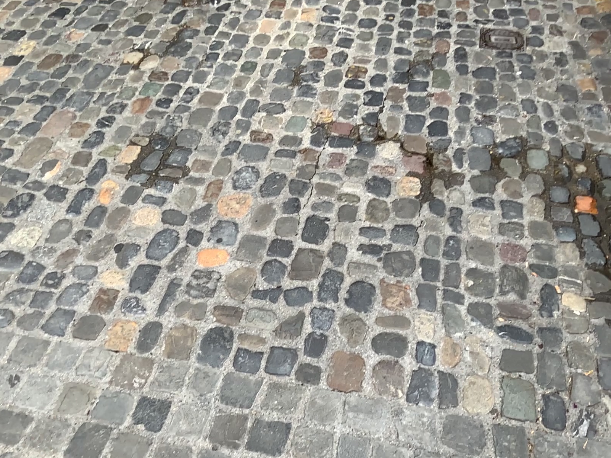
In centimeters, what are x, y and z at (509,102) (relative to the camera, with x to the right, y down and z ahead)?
(86, -53, 257)

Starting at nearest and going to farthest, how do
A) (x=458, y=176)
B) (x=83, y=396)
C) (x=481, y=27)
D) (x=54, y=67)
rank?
(x=83, y=396) < (x=458, y=176) < (x=54, y=67) < (x=481, y=27)

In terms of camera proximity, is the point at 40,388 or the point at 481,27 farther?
the point at 481,27

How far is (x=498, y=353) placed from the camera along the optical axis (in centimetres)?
168

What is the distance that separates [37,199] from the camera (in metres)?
2.16

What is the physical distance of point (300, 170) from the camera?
2259 mm

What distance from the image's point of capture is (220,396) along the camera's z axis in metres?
1.60

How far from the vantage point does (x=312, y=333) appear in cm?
174

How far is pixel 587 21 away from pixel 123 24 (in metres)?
2.28

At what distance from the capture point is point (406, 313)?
1.79m

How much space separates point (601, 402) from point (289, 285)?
2.99 ft

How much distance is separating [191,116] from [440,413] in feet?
5.16

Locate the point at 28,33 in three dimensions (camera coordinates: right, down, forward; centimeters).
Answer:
(-138, -97, 305)

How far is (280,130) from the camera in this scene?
2.44 meters

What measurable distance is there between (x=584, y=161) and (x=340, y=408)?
1.38m

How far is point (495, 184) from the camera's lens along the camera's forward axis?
220 centimetres

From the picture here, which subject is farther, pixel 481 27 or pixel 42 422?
pixel 481 27

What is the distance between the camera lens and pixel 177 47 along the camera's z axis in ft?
9.59

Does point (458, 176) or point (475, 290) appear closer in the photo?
point (475, 290)

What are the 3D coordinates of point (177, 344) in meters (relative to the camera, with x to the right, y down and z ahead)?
(-0.36, 0.33, 1.72)

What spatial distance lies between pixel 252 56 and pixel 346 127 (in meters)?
0.70

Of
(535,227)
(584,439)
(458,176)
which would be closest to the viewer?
(584,439)

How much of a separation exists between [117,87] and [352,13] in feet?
4.09
